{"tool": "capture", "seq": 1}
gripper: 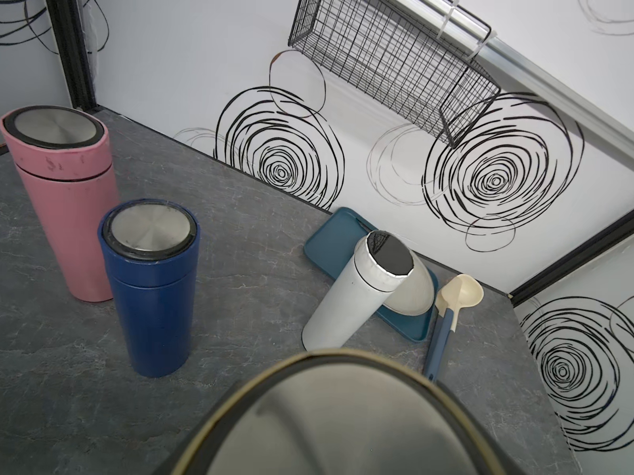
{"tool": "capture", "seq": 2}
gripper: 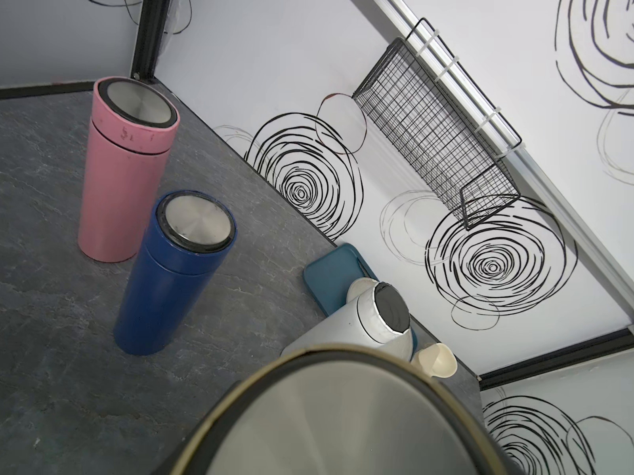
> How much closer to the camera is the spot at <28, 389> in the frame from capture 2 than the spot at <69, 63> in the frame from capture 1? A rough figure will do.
29 cm.
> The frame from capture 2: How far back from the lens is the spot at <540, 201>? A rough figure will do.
51 cm.
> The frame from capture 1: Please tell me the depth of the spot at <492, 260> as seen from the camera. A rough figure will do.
70 cm.
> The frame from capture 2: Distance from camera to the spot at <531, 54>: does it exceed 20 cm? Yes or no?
Yes.
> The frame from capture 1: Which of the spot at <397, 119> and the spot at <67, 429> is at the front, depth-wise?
The spot at <67, 429>.
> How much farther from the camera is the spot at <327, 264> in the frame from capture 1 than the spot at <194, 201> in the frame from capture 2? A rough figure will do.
32 cm.
